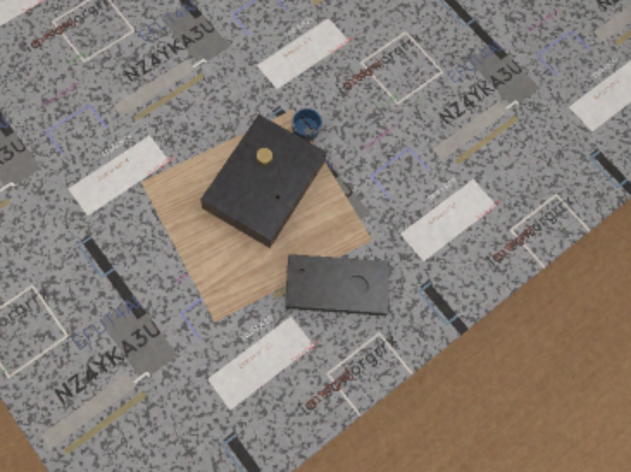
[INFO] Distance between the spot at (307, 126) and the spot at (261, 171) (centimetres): 12.1
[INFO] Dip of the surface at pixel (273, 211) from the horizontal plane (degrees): 0
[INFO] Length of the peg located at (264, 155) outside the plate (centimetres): 1.5
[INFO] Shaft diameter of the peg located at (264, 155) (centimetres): 2.3
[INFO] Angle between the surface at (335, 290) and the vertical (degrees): 90
